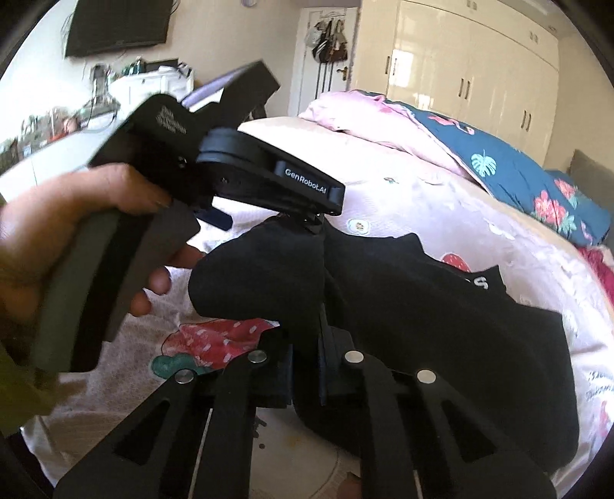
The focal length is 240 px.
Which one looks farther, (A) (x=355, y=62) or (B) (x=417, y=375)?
(A) (x=355, y=62)

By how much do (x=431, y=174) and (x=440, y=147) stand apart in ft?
1.349

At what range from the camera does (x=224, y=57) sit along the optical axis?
1.562m

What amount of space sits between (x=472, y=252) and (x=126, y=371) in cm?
45.6

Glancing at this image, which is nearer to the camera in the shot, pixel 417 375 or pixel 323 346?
pixel 417 375

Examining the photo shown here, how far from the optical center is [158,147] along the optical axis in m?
0.075

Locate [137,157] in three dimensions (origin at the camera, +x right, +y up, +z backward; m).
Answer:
(-0.071, 0.040, -0.076)

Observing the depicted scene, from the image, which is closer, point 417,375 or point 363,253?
point 417,375

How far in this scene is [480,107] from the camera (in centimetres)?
156.5

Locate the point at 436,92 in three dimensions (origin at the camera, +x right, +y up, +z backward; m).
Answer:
(1.348, 1.633, -1.715)

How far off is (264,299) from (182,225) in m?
0.064

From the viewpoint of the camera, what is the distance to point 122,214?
85 millimetres

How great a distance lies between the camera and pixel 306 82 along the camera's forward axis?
2.678 meters

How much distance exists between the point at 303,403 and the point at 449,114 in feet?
8.885

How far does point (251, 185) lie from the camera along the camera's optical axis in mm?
119

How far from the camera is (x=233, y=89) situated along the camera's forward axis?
10.3 cm

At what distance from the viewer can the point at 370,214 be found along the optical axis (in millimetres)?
354
